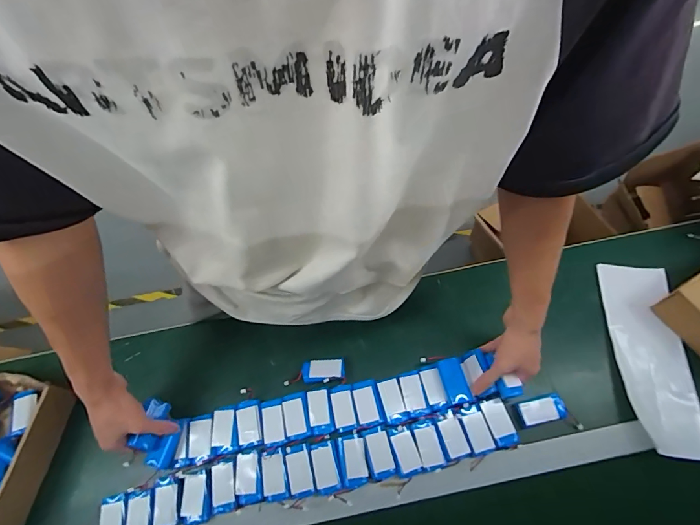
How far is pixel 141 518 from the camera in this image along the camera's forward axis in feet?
1.757

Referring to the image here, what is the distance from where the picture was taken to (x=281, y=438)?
1.882 feet

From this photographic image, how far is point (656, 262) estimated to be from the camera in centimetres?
67.9

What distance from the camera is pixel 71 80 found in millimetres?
201

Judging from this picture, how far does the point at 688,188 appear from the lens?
4.132 feet

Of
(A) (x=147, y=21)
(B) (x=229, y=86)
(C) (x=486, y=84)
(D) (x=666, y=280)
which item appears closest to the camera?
(A) (x=147, y=21)

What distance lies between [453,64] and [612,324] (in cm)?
58.0

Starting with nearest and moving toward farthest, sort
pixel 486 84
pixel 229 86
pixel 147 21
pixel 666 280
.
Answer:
pixel 147 21 → pixel 229 86 → pixel 486 84 → pixel 666 280

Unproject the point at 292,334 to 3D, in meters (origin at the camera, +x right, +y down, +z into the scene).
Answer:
(-0.100, 0.124, 0.664)

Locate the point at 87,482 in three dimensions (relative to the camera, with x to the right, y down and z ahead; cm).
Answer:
(-39.4, 33.1, 57.9)

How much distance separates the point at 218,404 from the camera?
60.7 cm

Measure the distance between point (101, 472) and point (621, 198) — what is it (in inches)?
55.16

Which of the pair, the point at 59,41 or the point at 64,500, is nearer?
the point at 59,41

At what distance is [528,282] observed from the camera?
46.7 cm

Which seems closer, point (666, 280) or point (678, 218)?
point (666, 280)

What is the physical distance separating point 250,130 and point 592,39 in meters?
0.210

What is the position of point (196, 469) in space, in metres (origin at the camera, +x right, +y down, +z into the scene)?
(-0.223, 0.301, 0.560)

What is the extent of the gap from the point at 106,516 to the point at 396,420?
43.0 cm

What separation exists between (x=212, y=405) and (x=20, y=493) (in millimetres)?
273

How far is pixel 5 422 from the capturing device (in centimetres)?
60.6

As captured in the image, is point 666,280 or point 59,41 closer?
point 59,41

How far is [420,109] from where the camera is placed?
25.0 centimetres

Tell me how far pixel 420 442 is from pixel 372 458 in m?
0.073
